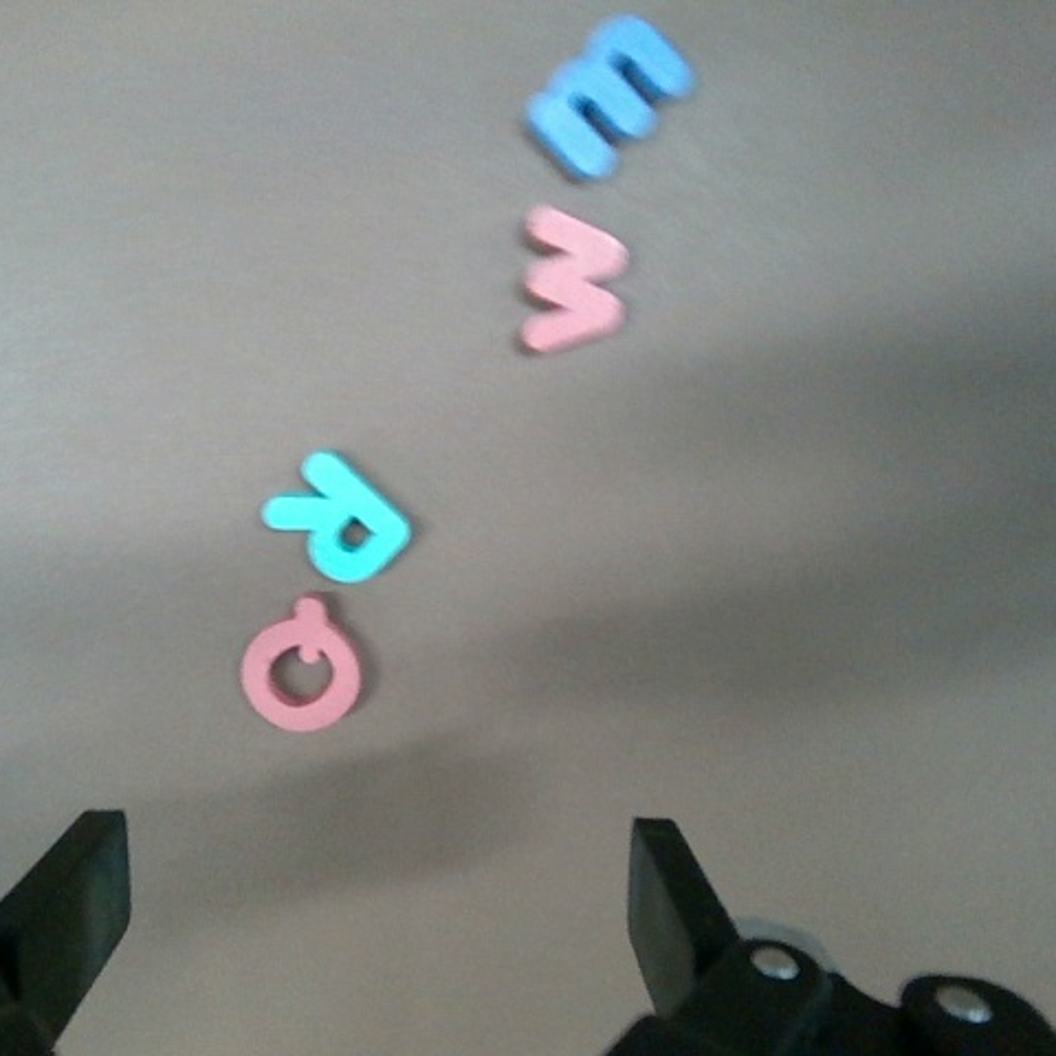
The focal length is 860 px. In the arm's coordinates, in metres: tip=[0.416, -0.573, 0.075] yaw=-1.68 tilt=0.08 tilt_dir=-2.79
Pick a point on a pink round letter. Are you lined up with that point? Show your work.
Pink round letter: at (306, 672)
Where the gripper would land: (387, 705)
Error right in the picture ≈ -0.023 m
Error up in the picture ≈ 0.011 m
Picture right, in the arm's axes = (cos(yaw), sin(yaw)) = (cos(-1.68), sin(-1.68)) = (-0.109, -0.994)
Picture up, in the arm's axes = (-sin(yaw), cos(yaw)) = (0.994, -0.109)
Move = error right × picture right + error up × picture up = -0.023 × (-0.109, -0.994) + 0.011 × (0.994, -0.109) = (0.013, 0.022) m
Goal = tip + move = (0.416, -0.573) + (0.013, 0.022) = (0.429, -0.551) m
Distance to move = √(0.013² + 0.022²) = 0.026 m
Lined up (within 0.02 m)? 0.026 ≥ 0.02, so no
